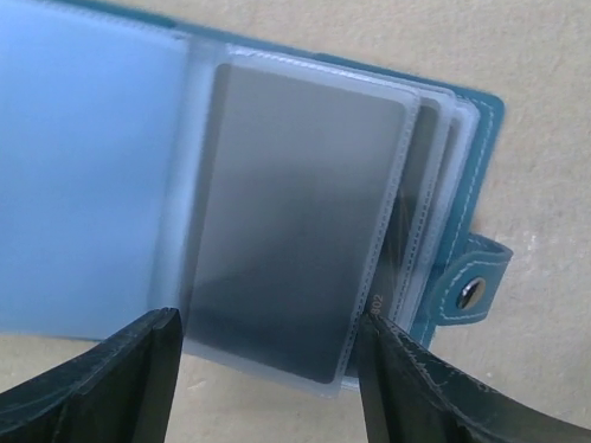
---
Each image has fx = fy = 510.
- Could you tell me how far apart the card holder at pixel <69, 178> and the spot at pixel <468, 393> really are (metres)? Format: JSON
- {"answer_m": 0.130}
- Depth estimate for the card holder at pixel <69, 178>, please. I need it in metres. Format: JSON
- {"answer_m": 0.158}
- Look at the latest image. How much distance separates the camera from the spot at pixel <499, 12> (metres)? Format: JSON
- {"answer_m": 0.150}
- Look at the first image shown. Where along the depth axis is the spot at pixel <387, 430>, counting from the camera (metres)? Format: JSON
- {"answer_m": 0.107}
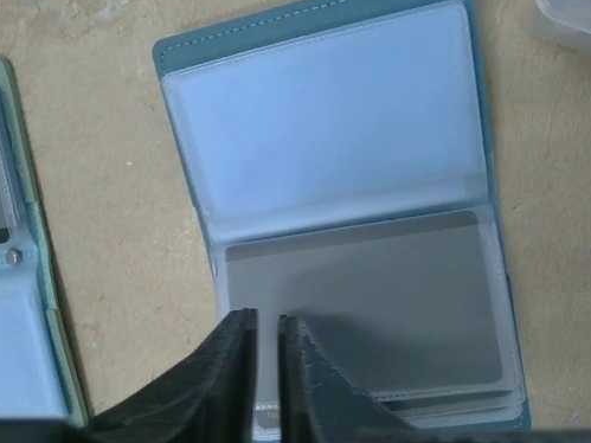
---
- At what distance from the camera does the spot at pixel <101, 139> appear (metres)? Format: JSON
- {"answer_m": 0.198}
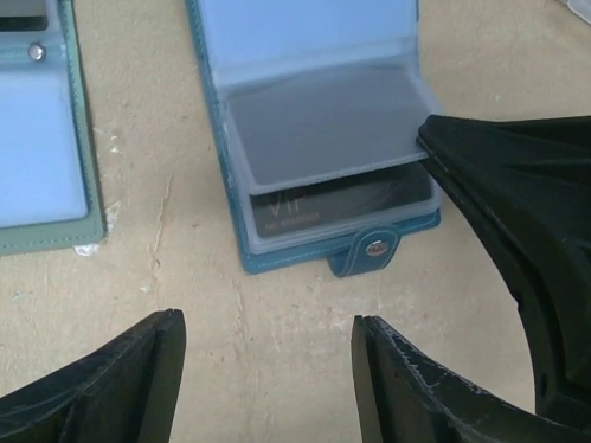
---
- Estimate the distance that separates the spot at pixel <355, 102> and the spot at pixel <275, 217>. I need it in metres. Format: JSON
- {"answer_m": 0.060}
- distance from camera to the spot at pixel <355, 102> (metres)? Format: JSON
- {"answer_m": 0.222}
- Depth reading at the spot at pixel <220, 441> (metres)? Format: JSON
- {"answer_m": 0.259}
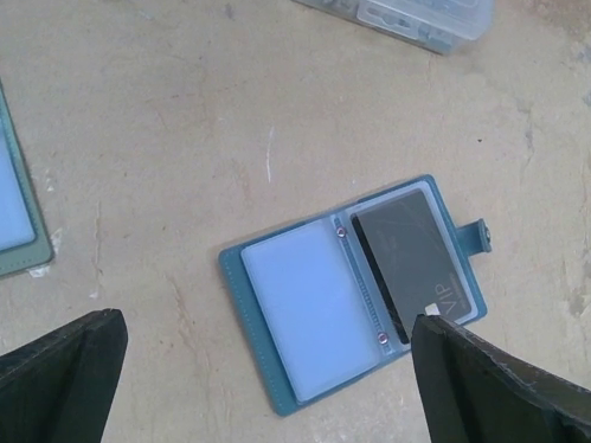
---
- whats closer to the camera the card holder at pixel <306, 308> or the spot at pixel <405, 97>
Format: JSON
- {"answer": "card holder at pixel <306, 308>"}
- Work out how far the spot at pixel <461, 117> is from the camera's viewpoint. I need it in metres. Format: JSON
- {"answer_m": 0.374}
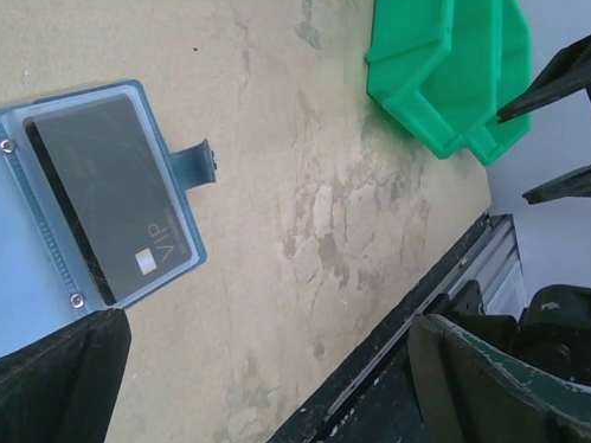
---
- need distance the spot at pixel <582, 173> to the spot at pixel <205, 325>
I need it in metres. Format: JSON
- {"answer_m": 0.223}
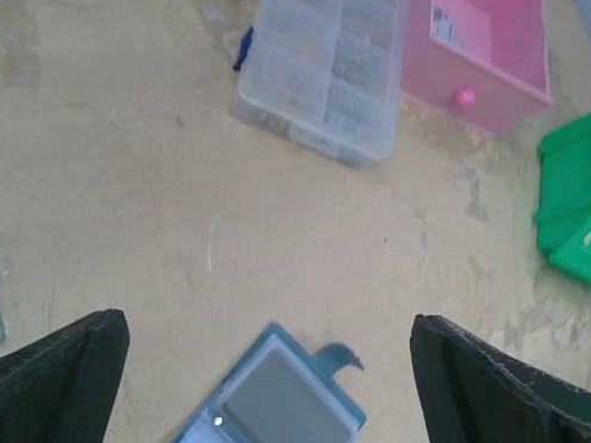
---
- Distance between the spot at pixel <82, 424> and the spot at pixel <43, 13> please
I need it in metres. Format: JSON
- {"answer_m": 0.336}
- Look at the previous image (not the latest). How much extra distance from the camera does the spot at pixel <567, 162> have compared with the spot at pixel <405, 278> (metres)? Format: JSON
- {"answer_m": 0.200}
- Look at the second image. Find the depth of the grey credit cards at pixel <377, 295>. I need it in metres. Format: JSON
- {"answer_m": 0.164}
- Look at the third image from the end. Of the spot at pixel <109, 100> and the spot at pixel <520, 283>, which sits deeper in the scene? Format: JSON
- {"answer": "spot at pixel <520, 283>"}
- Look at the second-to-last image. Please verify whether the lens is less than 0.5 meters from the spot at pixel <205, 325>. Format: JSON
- {"answer": true}
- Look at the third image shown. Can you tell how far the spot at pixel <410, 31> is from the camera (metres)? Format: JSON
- {"answer_m": 0.234}
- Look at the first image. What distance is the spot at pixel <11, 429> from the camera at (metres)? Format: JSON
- {"answer_m": 0.064}
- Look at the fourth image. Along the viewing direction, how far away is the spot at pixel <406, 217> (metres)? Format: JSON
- {"answer_m": 0.331}
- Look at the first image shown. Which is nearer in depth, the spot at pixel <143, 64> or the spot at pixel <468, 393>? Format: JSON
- {"answer": "spot at pixel <468, 393>"}
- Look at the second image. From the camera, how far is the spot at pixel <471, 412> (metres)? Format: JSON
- {"answer_m": 0.162}
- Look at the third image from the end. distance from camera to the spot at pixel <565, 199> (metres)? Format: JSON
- {"answer_m": 0.388}
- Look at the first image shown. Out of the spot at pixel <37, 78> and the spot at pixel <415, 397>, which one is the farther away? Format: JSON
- {"answer": "spot at pixel <37, 78>"}
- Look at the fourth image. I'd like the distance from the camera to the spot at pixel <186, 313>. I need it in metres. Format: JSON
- {"answer_m": 0.297}
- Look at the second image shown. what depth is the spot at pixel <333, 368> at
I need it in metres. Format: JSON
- {"answer_m": 0.097}
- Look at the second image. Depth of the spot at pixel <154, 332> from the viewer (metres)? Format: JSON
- {"answer_m": 0.203}
